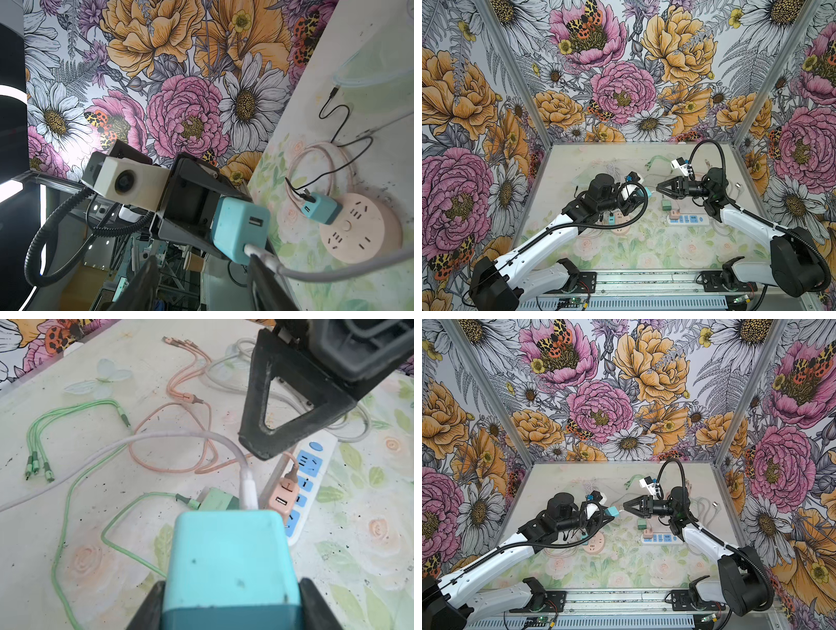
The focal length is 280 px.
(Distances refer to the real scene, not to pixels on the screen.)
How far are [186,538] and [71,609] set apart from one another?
0.296m

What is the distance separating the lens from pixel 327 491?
15.47 inches

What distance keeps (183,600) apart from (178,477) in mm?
333

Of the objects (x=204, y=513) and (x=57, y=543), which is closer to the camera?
(x=204, y=513)

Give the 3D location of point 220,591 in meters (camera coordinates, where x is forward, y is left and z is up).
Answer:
(0.085, -0.004, -0.031)

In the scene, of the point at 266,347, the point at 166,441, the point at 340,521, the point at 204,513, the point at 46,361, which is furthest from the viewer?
the point at 46,361

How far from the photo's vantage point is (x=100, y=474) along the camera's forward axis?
421mm

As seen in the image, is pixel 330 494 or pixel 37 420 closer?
pixel 330 494

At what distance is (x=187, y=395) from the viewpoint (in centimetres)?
49.5

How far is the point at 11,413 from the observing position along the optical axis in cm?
48.9

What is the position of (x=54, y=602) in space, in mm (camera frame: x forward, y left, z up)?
(338, 162, -127)

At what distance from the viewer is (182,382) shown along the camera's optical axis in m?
0.519

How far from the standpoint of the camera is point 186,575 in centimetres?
8.8

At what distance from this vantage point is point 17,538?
37.7 centimetres

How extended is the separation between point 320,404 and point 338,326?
7.4cm

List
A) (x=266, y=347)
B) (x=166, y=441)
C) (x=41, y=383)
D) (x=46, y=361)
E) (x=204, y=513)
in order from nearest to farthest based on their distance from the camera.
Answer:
(x=204, y=513) < (x=266, y=347) < (x=166, y=441) < (x=41, y=383) < (x=46, y=361)

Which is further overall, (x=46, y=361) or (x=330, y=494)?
(x=46, y=361)

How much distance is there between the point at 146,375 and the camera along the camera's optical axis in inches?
20.90

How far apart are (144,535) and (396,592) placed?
12.11 inches

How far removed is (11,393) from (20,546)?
0.283 metres

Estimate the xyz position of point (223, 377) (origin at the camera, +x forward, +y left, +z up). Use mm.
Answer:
(526, -34, 178)

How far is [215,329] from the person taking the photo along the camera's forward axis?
614 millimetres

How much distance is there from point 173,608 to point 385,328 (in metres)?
0.100
